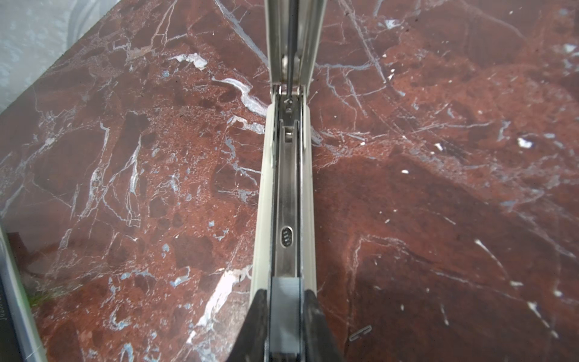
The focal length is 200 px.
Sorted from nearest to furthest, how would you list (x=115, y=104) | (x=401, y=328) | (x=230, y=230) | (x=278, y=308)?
1. (x=278, y=308)
2. (x=401, y=328)
3. (x=230, y=230)
4. (x=115, y=104)

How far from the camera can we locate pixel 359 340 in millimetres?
104

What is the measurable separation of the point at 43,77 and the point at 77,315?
12.47 inches

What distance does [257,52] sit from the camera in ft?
0.637

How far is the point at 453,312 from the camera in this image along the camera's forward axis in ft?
0.325

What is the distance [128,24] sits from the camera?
0.271 m

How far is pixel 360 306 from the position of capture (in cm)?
10.8

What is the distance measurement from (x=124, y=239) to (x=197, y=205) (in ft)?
0.211

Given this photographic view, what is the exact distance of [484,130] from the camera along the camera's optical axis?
12.4cm

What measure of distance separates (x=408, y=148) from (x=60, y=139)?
33.5cm

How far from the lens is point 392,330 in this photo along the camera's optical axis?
0.335 feet

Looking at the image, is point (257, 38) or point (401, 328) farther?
point (257, 38)

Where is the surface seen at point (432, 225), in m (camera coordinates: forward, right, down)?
(0.113, 0.084, 0.023)

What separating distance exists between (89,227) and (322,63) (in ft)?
0.768

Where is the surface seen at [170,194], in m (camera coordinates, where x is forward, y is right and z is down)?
(0.162, -0.089, 0.009)

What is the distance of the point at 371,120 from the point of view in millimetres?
143

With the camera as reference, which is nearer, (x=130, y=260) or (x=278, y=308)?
(x=278, y=308)
